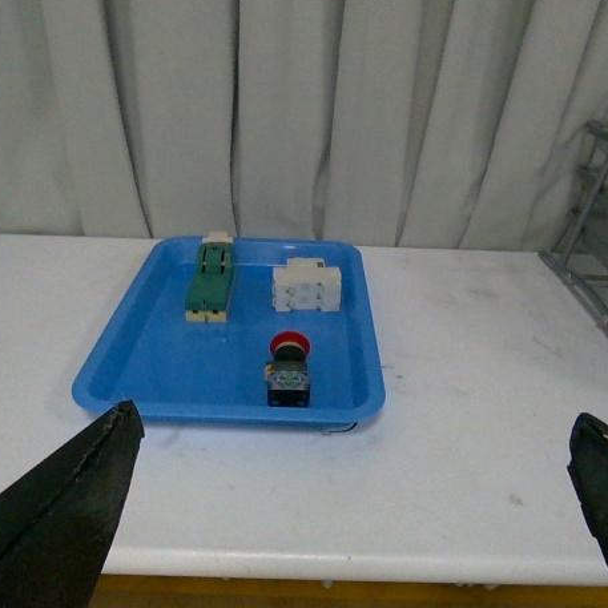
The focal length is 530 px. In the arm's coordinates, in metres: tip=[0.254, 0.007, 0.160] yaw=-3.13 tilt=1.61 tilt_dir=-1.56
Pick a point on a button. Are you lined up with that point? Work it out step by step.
Button: pixel (288, 369)
Where the gripper would land, going straight down: below the image
Offset right in the image ≈ -0.012 m
Offset up in the image ≈ 0.300 m
Image right, in the arm's axes = (cos(yaw), sin(yaw)) = (cos(-3.13), sin(-3.13)) = (-1.000, -0.012)
Image up, in the arm's axes = (-sin(yaw), cos(yaw)) = (0.012, -1.000)
Move = offset right * image right + offset up * image up = -0.012 * (-1.000, -0.012) + 0.300 * (0.012, -1.000) = (0.016, -0.300) m
Target = tip + move = (0.254, 0.007) + (0.016, -0.300) = (0.270, -0.293) m
Length of the move = sqrt(0.016^2 + (-0.300)^2) = 0.300 m
Lined up (within 0.02 m)? 0.300 >= 0.02, so no
